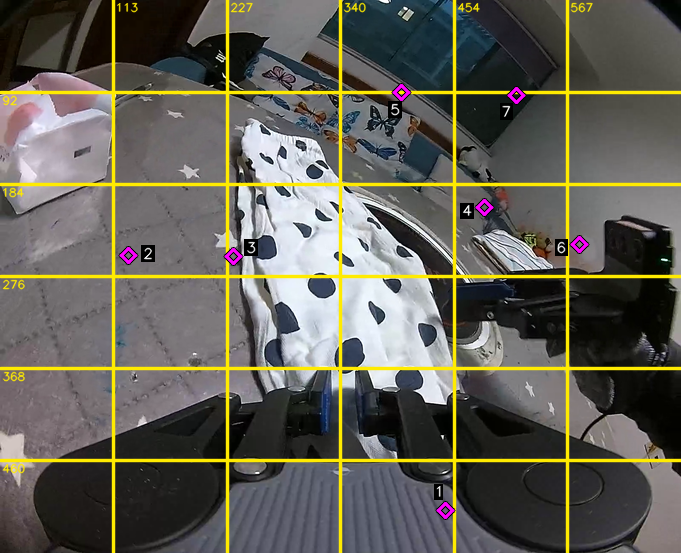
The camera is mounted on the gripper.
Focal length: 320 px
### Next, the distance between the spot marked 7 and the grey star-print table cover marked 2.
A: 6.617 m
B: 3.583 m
B: 3.583 m

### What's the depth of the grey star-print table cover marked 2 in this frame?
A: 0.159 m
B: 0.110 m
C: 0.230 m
A: 0.159 m

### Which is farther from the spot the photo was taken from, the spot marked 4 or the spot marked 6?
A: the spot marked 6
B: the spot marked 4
B: the spot marked 4

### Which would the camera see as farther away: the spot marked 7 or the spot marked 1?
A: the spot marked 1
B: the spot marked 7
B: the spot marked 7

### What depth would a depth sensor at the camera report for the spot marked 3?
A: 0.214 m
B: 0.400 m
A: 0.214 m

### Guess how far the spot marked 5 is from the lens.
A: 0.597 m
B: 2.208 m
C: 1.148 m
B: 2.208 m

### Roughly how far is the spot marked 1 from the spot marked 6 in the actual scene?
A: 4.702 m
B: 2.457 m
B: 2.457 m

